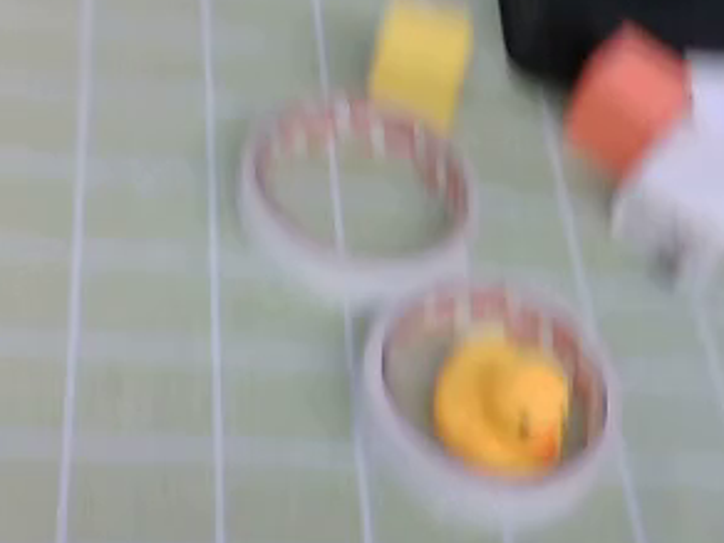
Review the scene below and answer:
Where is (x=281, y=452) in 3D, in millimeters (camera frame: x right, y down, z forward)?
(-27, 61, 506)

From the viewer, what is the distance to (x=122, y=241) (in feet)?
1.801

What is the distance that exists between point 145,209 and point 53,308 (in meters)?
0.058

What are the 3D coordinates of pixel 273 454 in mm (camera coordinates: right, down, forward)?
(-29, 62, 504)

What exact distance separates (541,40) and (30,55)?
0.213m

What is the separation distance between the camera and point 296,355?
53.3cm

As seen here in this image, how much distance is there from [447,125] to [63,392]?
200 mm

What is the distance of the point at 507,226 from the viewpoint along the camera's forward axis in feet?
1.957

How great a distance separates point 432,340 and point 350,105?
0.108 m

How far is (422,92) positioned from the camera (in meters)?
0.600

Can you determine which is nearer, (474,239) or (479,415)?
(479,415)

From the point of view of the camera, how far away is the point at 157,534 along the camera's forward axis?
0.477 meters

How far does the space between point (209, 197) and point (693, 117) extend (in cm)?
20.5

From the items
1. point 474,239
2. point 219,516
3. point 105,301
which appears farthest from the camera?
point 474,239

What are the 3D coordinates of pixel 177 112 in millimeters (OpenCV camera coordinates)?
(-73, -63, 596)

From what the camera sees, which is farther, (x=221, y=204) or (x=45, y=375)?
(x=221, y=204)

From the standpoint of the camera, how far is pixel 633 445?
0.541 m

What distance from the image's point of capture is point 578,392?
539 mm

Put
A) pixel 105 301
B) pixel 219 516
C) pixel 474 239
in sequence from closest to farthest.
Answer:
pixel 219 516 < pixel 105 301 < pixel 474 239

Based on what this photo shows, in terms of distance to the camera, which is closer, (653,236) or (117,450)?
(117,450)

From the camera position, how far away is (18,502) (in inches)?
18.64

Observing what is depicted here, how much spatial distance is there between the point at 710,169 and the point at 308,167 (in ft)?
0.533

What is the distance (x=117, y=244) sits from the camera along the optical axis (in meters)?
0.547
